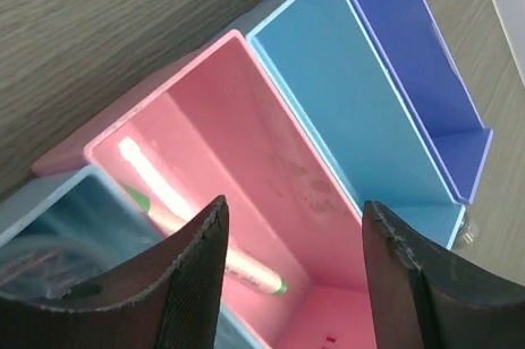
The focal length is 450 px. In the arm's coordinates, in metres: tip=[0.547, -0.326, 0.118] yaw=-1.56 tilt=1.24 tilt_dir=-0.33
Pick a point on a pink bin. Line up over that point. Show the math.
Pink bin: at (213, 128)
Spot straight below the gripper: (168, 219)
Error right in the picture ≈ 0.012 m
Error up in the picture ≈ 0.044 m
Picture right, in the arm's axes = (cos(yaw), sin(yaw)) = (cos(-1.56), sin(-1.56)) = (0.011, -1.000)
Picture up, in the arm's axes = (-sin(yaw), cos(yaw)) = (1.000, 0.011)
Move = error right · picture right + error up · picture up = 0.012 · (0.011, -1.000) + 0.044 · (1.000, 0.011) = (0.044, -0.012) m
Goal = tip + move = (0.547, -0.326) + (0.044, -0.012) = (0.591, -0.338) m
Distance to move = √(0.044² + (-0.012)²) = 0.046 m
Lined up before the move (within 0.02 m)? 0.046 ≥ 0.02, so no
